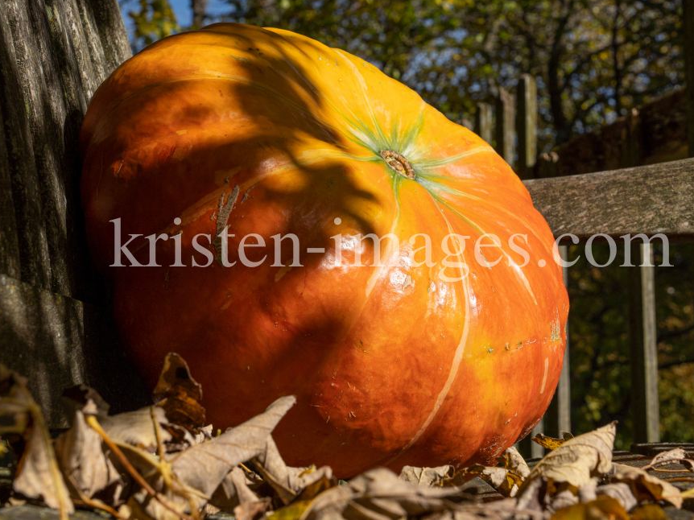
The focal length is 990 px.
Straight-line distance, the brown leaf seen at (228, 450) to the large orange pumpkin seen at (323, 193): 21.1 cm.
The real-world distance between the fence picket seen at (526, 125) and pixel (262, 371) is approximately 107.4 cm.
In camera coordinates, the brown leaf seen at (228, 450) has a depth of 57.8 cm.
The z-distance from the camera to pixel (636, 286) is 136.4 cm.
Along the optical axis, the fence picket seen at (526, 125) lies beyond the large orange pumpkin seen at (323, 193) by 95.8 cm.
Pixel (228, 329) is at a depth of 68.8 cm.
